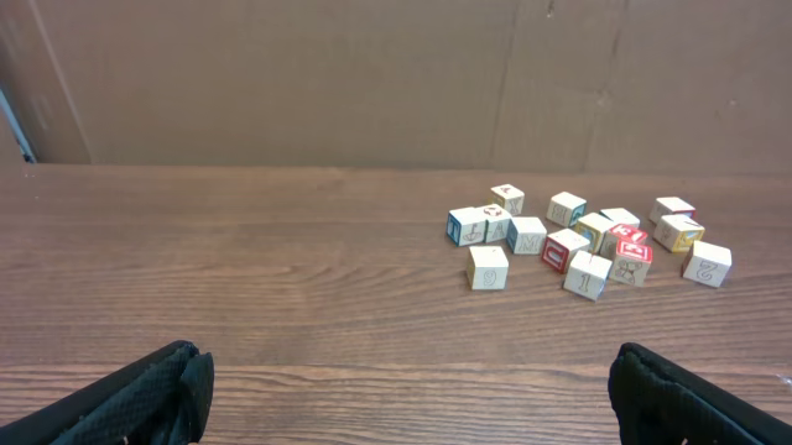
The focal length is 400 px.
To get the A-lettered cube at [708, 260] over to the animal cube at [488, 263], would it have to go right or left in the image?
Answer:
left
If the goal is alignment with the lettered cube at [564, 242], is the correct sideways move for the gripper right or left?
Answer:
right
